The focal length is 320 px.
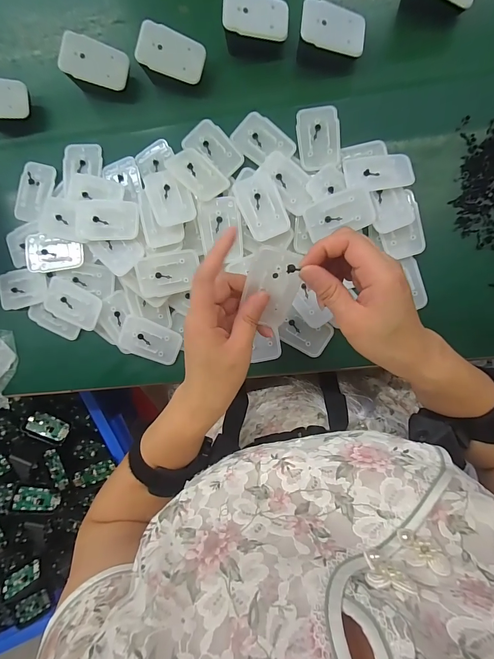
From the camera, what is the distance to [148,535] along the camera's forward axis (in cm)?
21.8

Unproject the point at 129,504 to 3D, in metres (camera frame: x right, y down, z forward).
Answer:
(-0.112, 0.166, 0.308)

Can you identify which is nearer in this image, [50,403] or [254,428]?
[254,428]

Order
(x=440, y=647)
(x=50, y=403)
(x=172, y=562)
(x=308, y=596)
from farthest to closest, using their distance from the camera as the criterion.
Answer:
(x=50, y=403) → (x=172, y=562) → (x=308, y=596) → (x=440, y=647)

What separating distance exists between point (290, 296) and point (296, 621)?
211mm

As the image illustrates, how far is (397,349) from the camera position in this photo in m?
0.24

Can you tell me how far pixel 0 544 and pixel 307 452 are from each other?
58.7 cm

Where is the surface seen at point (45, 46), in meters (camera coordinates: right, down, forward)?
(-0.238, -0.335, 0.382)

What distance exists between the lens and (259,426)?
375 mm

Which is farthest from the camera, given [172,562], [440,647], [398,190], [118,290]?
[118,290]

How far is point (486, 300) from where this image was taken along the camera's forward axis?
35.6 centimetres

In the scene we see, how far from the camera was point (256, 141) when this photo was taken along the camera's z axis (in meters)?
0.36

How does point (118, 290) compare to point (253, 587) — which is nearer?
point (253, 587)

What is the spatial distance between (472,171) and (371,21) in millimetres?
199

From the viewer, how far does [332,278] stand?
24.1 cm

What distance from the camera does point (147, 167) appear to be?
1.199 feet

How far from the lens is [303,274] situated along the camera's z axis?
244 mm

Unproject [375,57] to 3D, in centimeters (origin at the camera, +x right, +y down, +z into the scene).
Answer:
(14.5, -30.7, 36.5)

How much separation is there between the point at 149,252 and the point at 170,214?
49 millimetres

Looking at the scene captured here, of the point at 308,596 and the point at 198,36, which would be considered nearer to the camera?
the point at 308,596

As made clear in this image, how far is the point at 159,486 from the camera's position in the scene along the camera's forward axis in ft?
0.99

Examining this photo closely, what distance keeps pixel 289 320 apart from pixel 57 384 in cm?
29.7

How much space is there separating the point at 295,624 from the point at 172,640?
0.07 meters
